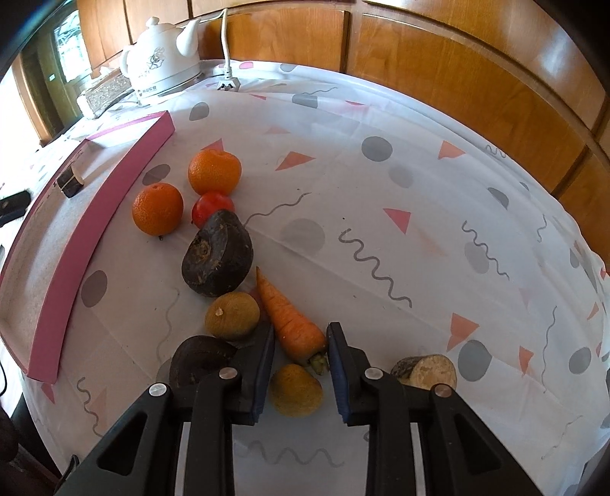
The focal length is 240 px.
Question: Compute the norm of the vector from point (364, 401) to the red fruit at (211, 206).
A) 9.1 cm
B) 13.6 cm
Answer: B)

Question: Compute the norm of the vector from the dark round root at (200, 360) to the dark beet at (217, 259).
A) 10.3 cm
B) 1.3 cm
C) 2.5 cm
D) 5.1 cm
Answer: D)

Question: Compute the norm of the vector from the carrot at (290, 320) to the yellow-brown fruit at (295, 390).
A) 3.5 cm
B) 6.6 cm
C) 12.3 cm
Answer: A)

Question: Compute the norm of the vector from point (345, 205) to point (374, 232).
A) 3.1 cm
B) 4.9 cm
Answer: A)

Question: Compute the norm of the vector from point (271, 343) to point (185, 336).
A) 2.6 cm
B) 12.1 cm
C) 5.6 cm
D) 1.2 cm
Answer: C)

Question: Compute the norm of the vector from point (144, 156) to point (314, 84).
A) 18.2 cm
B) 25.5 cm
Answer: B)

